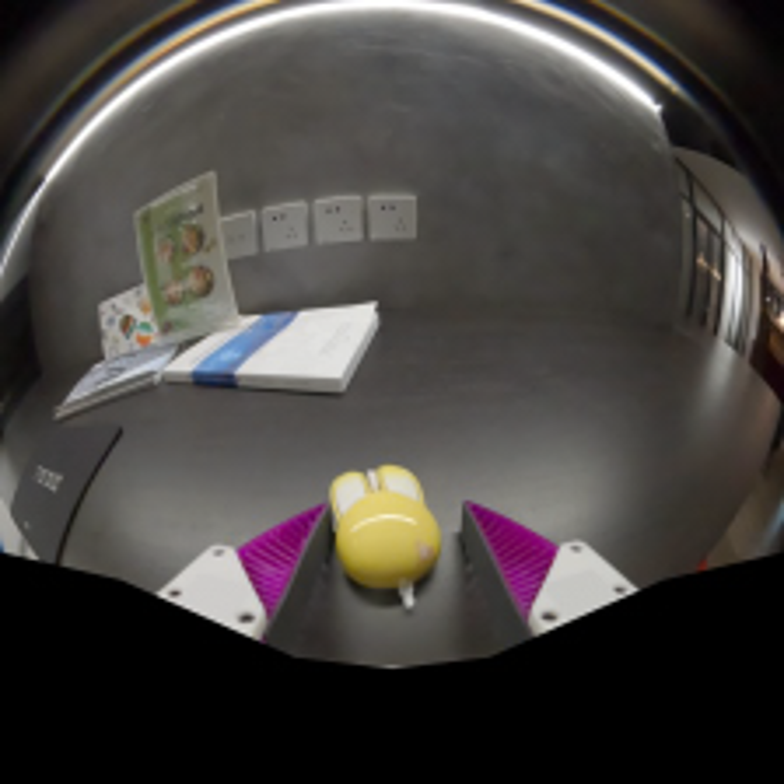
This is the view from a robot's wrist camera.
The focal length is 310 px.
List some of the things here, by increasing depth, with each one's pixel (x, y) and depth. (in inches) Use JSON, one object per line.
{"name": "yellow toy", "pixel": [386, 537], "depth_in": 5.3}
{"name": "white book", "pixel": [299, 351], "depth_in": 15.2}
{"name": "white wall socket", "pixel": [239, 229], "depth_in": 18.8}
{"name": "white wall socket", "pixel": [285, 225], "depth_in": 19.3}
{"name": "white wall socket", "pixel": [341, 218], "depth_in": 19.6}
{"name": "white wall socket", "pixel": [390, 218], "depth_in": 20.0}

